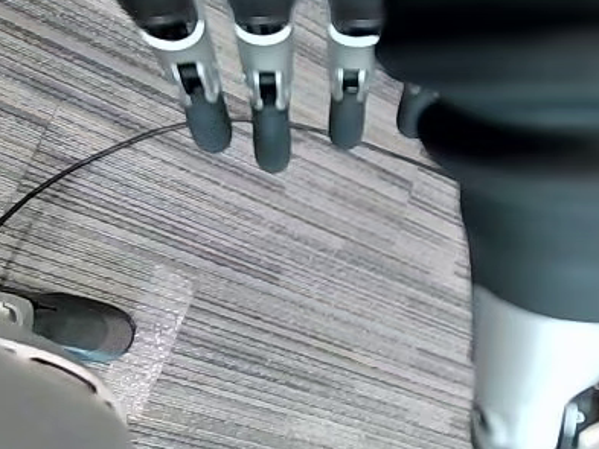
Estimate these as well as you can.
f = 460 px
**Would you say the spot at [174, 63] is behind the spot at [345, 349], depth-wise, from the camera's view?**
no

**Would you say the spot at [586, 420] is behind the spot at [102, 257], depth-wise, from the camera's view?**
no

**Would you say the spot at [276, 55] is behind the spot at [194, 402], depth-wise, from the camera's view?**
no

**How far off is the spot at [157, 375] from whoever took this picture?**
22.8 in

**What's the straight distance from the spot at [276, 55] over to the spot at [586, 420]?**
4.9 in

